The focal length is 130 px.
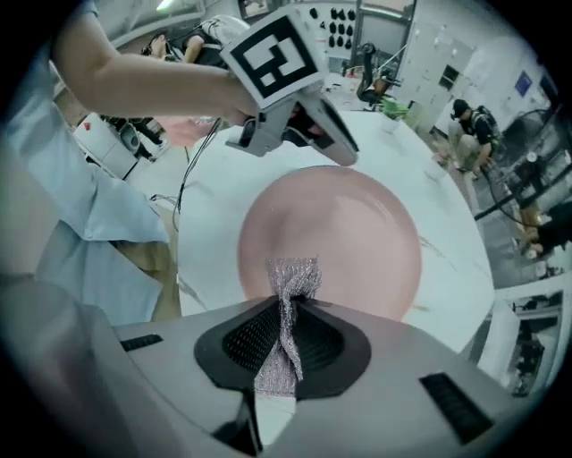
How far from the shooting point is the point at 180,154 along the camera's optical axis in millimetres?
1412

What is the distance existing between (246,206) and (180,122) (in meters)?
1.84

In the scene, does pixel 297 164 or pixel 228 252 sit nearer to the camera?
pixel 228 252

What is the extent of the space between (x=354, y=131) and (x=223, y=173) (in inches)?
13.40

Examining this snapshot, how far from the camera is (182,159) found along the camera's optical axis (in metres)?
1.37

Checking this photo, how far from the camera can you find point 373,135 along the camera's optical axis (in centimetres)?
27.9

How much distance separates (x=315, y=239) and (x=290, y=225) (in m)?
0.04

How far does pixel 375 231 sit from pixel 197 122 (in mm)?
1926

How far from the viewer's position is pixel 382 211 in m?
0.19

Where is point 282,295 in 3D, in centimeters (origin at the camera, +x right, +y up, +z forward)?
(-0.3, -5.5, 10.6)

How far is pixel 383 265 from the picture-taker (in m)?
0.17

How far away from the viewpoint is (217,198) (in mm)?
227

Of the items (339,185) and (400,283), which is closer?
(400,283)

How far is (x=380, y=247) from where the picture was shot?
0.18m

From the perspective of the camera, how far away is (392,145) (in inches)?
10.40

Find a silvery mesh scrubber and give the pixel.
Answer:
[290,284]

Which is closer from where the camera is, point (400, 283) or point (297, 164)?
point (400, 283)

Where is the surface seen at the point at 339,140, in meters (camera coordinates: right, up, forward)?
(0.062, 0.106, 0.136)
